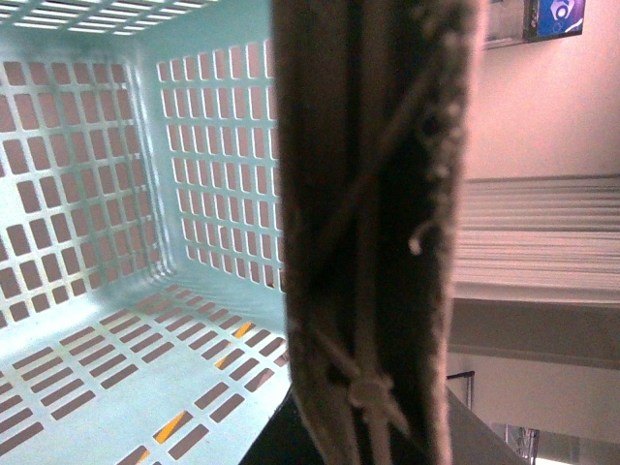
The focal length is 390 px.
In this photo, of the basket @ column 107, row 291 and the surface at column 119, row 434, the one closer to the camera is the surface at column 119, row 434.
